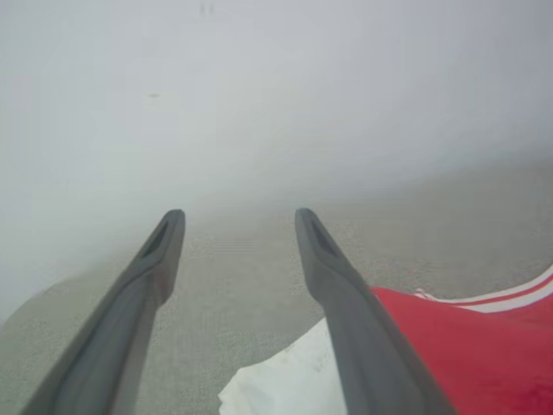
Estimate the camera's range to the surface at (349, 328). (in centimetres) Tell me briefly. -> The surface at (349, 328) lies at roughly 6.6 centimetres from the camera.
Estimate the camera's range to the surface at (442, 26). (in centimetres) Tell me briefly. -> The surface at (442, 26) lies at roughly 41.6 centimetres from the camera.
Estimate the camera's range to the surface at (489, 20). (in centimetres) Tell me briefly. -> The surface at (489, 20) lies at roughly 42.0 centimetres from the camera.
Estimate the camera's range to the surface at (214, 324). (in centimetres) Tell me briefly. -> The surface at (214, 324) lies at roughly 27.5 centimetres from the camera.
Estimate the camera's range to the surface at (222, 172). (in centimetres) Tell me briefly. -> The surface at (222, 172) lies at roughly 49.8 centimetres from the camera.
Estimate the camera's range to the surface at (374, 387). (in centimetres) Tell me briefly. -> The surface at (374, 387) lies at roughly 5.6 centimetres from the camera.
